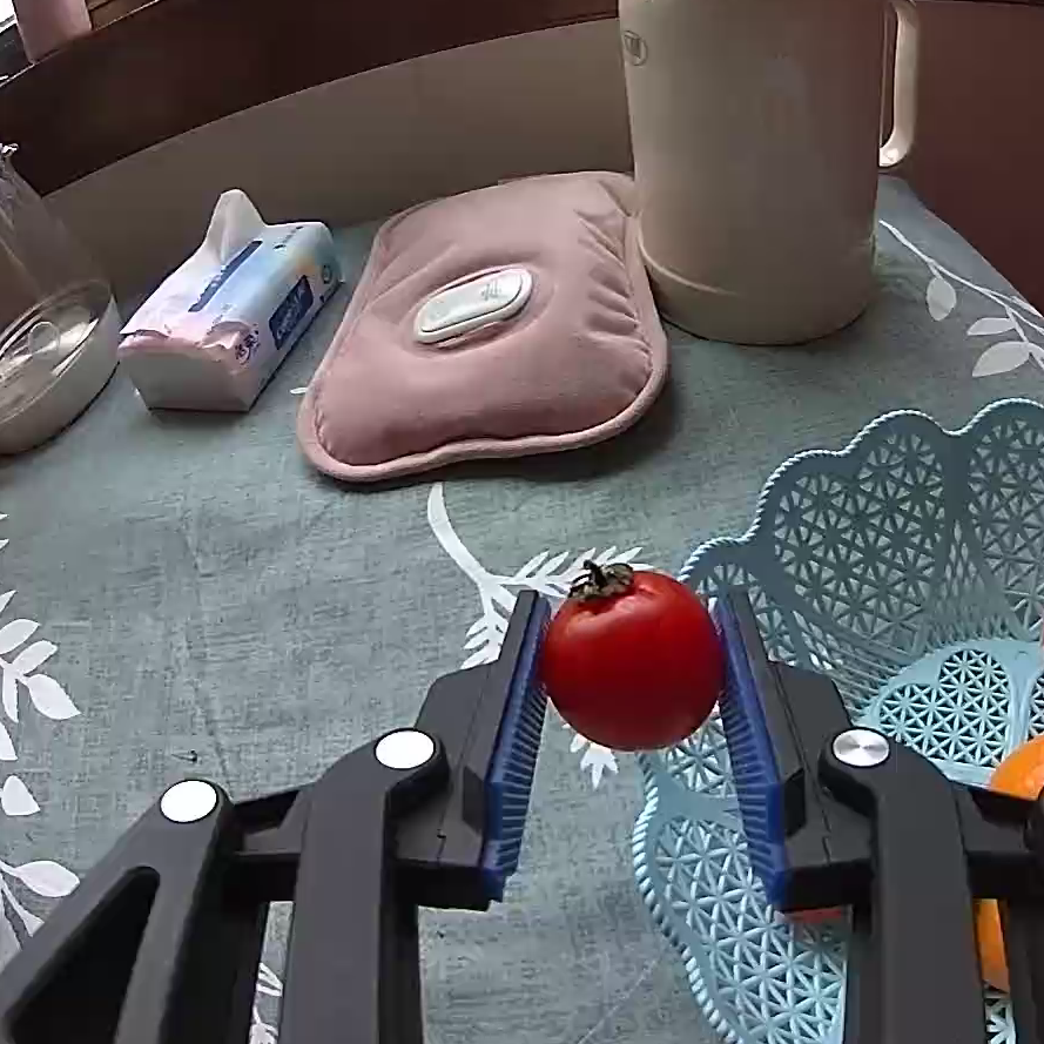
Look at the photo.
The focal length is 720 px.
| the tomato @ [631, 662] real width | 0.03 m |
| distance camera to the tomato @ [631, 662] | 0.10 m |
